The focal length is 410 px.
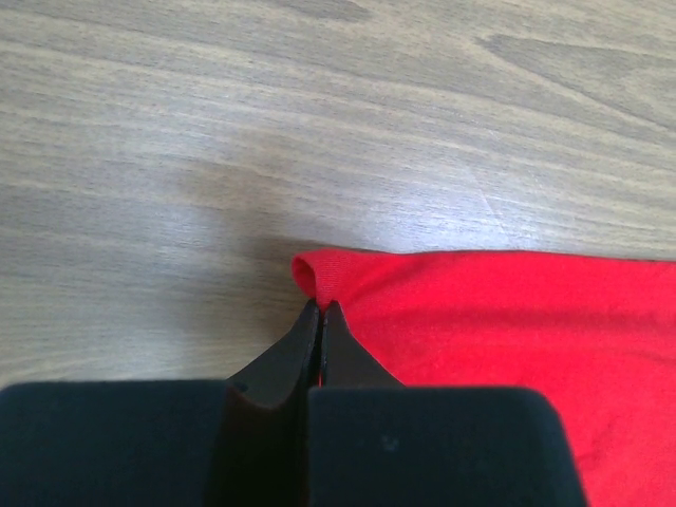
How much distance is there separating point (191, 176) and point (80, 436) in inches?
5.54

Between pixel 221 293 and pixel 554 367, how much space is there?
166 millimetres

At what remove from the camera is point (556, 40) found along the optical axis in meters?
0.187

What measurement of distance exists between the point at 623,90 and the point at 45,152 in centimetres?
25.3

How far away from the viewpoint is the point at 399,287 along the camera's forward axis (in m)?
0.180

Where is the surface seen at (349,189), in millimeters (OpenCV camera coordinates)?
(3, -29, 174)

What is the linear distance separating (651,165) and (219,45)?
0.704ft

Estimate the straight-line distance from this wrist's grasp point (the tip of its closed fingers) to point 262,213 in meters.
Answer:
0.048

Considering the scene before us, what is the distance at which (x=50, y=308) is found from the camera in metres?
0.153

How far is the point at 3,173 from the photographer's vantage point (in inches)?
5.68

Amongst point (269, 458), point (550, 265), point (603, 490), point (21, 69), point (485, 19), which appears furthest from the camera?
point (603, 490)

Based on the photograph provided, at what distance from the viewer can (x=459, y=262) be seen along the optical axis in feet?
0.616

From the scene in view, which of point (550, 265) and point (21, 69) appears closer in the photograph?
point (21, 69)

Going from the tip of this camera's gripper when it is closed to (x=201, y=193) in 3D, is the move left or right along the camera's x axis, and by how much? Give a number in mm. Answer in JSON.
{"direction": "left", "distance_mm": 48}

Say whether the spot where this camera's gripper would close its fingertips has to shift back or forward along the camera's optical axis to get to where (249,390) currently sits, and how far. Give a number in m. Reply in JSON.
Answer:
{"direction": "back", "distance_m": 0.076}

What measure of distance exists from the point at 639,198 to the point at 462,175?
103 millimetres

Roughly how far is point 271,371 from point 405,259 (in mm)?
109

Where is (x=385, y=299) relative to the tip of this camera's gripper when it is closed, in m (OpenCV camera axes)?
(0.025, -0.001, 0.030)

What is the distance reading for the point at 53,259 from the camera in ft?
0.497

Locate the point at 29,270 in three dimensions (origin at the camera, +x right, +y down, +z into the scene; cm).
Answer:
(-11.5, 0.5, 15.0)

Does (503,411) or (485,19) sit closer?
(503,411)

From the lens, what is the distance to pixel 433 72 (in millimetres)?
176

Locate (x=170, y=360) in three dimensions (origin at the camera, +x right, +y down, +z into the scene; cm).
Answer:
(-6.9, 4.1, 16.6)

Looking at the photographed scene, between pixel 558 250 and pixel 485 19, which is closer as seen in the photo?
pixel 485 19

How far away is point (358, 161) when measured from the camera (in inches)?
6.84

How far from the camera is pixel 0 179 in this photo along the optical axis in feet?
0.474

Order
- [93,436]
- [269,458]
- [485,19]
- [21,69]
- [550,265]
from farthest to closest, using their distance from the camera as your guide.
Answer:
[550,265] > [485,19] > [21,69] > [269,458] > [93,436]
